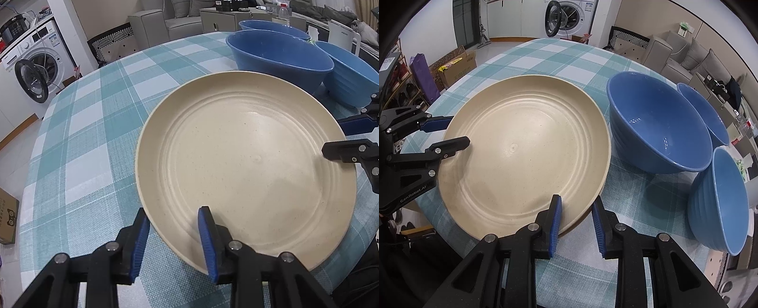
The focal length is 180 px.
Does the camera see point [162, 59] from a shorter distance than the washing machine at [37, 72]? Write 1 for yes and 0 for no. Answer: 1
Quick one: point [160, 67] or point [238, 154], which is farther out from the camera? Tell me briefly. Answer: The farther one is point [160, 67].
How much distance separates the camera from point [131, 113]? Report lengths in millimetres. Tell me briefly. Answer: Close to 276 millimeters.
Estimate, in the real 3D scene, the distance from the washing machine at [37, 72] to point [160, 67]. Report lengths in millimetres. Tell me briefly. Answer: Roughly 1199 millimeters.
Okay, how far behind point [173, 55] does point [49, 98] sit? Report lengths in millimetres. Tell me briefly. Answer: By about 806 millimeters.
